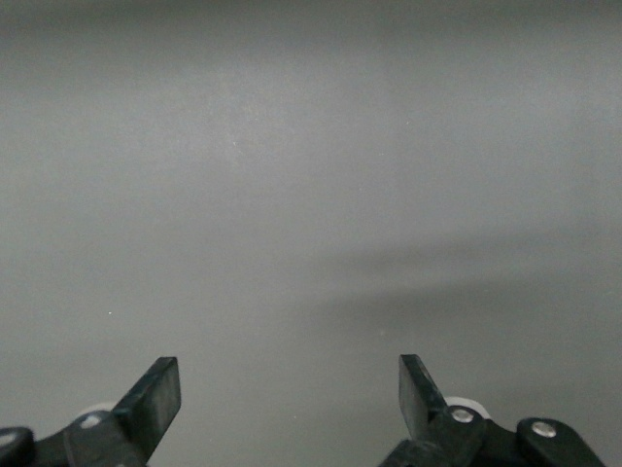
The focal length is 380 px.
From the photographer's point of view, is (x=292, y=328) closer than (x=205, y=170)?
No

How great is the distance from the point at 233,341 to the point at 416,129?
0.383 m

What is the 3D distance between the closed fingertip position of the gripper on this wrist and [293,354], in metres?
0.391

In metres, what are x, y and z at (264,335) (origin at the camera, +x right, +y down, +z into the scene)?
(-0.070, 0.139, 0.536)

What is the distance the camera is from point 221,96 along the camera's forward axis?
0.486 metres

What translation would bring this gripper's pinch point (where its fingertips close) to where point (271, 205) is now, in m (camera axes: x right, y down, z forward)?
(-0.047, -0.105, 0.344)

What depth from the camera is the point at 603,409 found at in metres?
0.547

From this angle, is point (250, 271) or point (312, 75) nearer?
point (312, 75)

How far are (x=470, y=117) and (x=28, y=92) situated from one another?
578mm

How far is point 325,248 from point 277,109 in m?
0.194

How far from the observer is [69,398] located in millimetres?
555

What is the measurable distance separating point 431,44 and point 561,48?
6.47 inches

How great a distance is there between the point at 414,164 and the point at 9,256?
0.574 meters

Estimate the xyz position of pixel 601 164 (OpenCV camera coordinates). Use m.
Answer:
(0.380, -0.096, 0.494)

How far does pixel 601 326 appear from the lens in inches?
20.79

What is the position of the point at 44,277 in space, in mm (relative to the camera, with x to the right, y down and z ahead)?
(-381, 57, 528)

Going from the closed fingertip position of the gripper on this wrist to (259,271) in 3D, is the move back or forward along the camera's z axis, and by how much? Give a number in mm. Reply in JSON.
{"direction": "forward", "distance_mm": 358}

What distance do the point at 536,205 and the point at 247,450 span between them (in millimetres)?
545

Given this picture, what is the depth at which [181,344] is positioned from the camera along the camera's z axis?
540 millimetres

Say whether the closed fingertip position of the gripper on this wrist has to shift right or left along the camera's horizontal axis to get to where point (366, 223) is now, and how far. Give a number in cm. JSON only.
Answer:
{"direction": "right", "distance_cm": 8.2}

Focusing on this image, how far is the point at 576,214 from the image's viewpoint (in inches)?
19.84

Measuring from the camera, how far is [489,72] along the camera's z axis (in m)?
0.477

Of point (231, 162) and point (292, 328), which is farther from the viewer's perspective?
point (292, 328)

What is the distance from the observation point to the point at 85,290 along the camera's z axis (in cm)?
53.0

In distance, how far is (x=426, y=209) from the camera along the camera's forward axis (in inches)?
19.91
